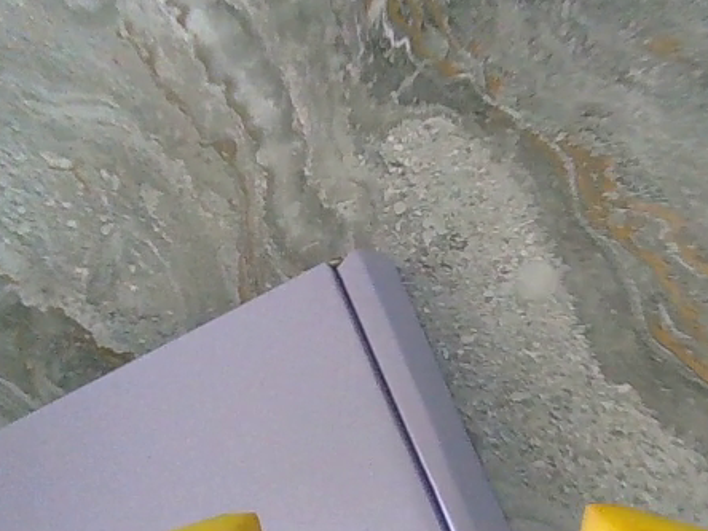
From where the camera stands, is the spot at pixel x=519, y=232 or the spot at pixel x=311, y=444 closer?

spot at pixel x=311, y=444

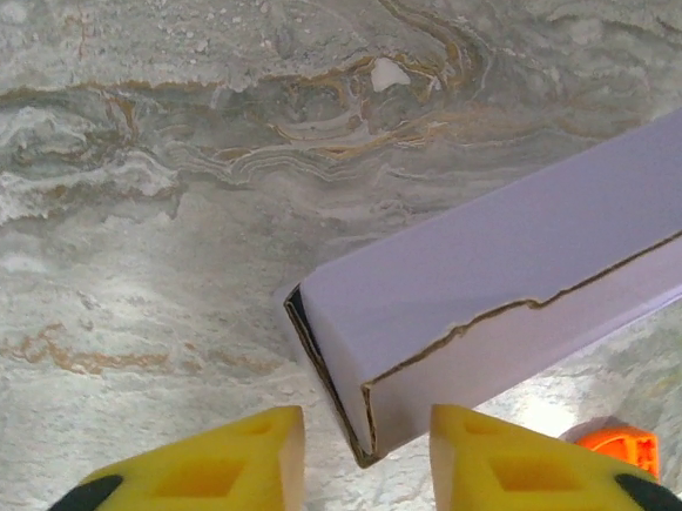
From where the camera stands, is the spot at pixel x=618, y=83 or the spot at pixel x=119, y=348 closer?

spot at pixel x=119, y=348

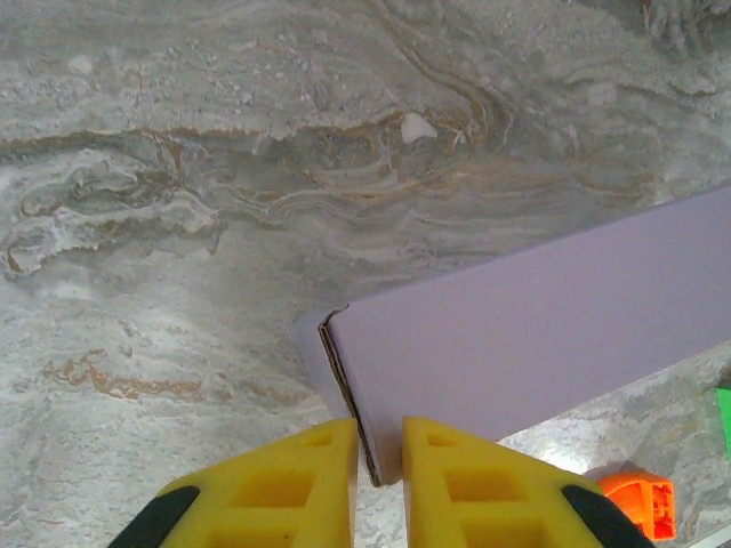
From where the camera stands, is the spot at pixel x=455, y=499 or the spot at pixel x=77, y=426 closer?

spot at pixel x=455, y=499

